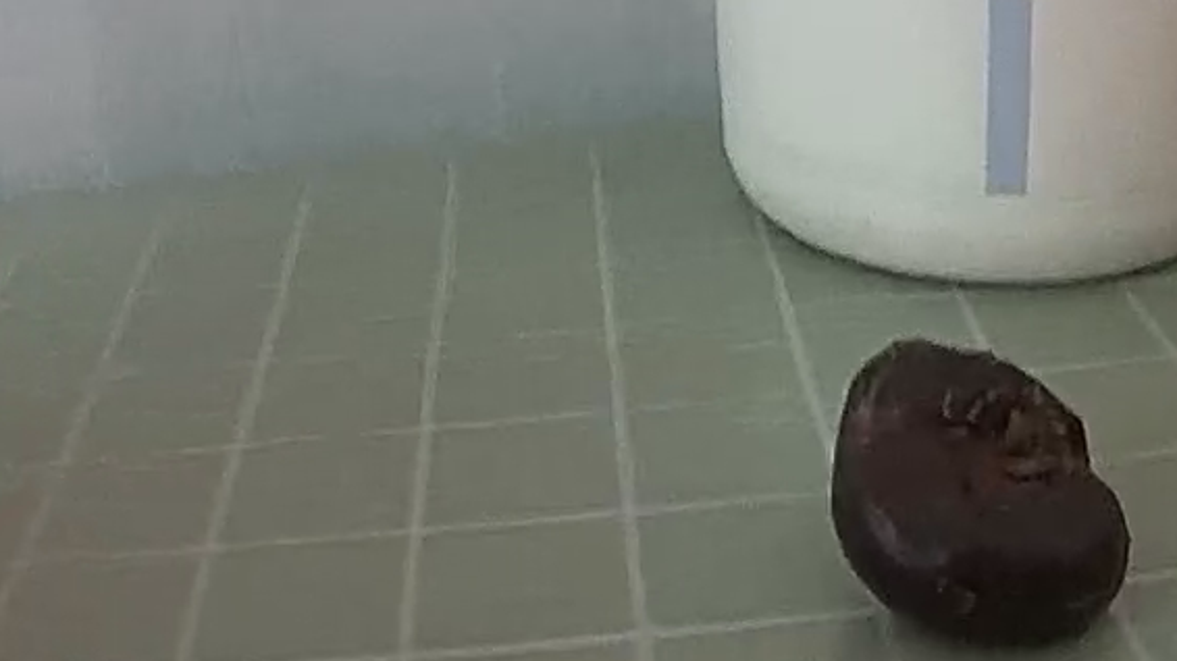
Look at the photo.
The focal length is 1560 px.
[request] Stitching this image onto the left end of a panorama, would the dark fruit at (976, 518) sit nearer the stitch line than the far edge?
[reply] Yes.
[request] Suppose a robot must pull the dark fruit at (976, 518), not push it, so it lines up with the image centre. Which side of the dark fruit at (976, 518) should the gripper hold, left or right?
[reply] Left.
